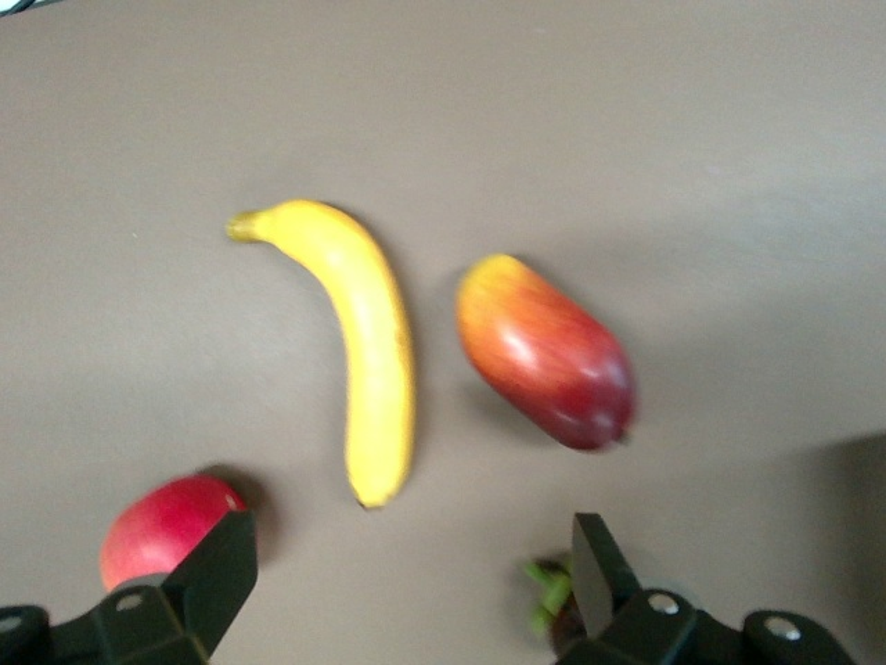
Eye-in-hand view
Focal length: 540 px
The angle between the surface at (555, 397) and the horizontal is 20°.
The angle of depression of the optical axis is 85°.
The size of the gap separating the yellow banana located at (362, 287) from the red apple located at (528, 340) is 2.7 centimeters.
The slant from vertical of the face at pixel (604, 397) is 72°.
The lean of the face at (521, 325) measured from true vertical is 74°.
